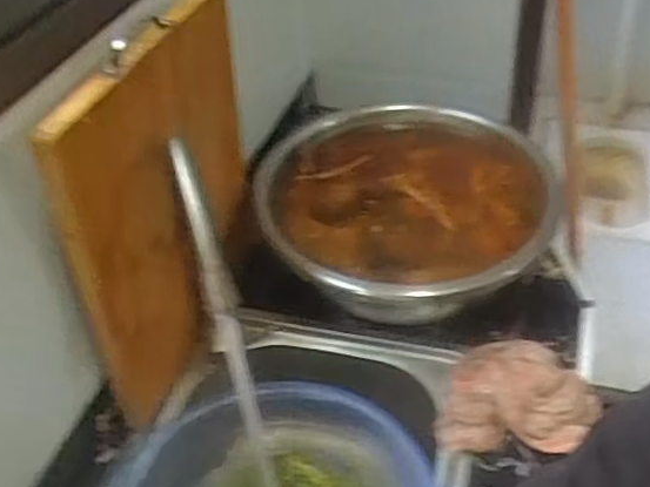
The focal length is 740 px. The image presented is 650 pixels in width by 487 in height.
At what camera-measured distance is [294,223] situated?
85.9 centimetres

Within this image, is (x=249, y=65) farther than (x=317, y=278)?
Yes

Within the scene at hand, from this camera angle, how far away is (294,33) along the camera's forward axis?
1.087 m

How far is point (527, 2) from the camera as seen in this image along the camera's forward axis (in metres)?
1.060

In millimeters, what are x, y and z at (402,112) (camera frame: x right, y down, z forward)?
(106, -179, 996)

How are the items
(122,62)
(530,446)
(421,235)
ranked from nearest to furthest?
(122,62) → (530,446) → (421,235)

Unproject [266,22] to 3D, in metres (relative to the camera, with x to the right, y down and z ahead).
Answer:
(-0.083, -0.317, 1.062)

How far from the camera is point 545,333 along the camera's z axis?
85.2cm

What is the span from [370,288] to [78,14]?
36.6cm

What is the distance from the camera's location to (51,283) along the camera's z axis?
608mm

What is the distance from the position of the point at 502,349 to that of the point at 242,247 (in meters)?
0.367

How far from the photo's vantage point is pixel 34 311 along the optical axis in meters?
0.600

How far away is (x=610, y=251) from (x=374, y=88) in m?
0.880

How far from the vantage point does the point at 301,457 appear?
83.6 centimetres

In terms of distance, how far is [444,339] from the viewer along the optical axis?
0.847 metres

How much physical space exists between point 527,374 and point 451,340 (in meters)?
0.124

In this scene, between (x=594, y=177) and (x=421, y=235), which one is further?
(x=594, y=177)

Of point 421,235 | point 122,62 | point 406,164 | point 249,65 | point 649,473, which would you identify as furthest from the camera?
point 249,65

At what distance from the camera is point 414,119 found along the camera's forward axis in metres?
0.993

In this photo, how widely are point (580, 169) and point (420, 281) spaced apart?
1467 millimetres

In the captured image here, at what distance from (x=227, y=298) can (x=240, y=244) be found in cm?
38.8

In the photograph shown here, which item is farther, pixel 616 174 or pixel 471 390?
pixel 616 174

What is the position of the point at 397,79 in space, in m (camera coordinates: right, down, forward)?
(0.117, -0.263, 1.168)
